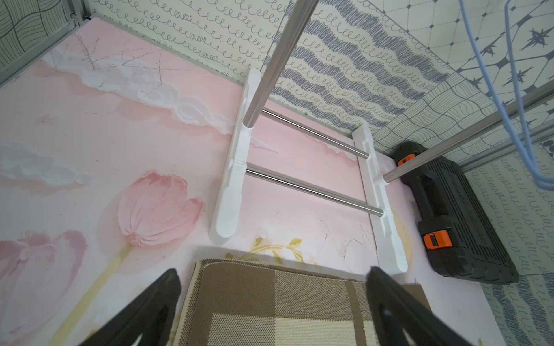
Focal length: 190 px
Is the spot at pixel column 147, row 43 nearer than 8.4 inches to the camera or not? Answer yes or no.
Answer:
no
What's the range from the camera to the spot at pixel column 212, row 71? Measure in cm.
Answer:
48.9 centimetres
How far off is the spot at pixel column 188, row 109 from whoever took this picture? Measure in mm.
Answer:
394 millimetres
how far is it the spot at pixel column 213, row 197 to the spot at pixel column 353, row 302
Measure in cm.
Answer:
28.9 centimetres
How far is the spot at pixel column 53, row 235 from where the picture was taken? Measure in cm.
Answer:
22.7 centimetres
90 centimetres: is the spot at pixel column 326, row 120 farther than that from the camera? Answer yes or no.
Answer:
no
